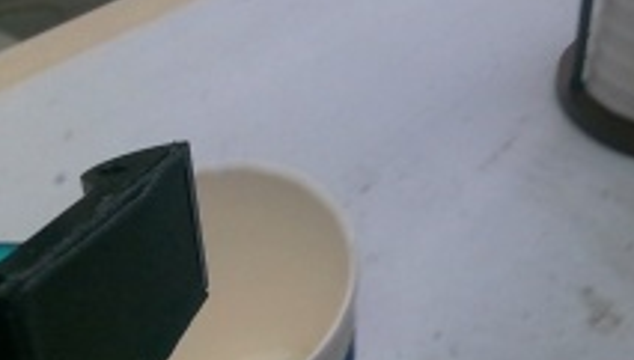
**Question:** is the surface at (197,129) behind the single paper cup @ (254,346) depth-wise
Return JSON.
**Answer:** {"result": true}

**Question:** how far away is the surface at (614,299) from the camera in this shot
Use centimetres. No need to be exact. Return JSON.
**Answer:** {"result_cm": 25}

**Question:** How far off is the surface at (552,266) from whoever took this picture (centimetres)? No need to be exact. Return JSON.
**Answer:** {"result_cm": 26}

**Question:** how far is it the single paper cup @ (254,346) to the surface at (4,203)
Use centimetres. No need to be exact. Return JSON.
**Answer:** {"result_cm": 16}

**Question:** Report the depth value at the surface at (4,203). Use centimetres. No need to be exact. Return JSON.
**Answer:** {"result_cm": 34}

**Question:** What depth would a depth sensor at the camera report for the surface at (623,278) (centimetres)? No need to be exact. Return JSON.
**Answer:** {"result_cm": 25}

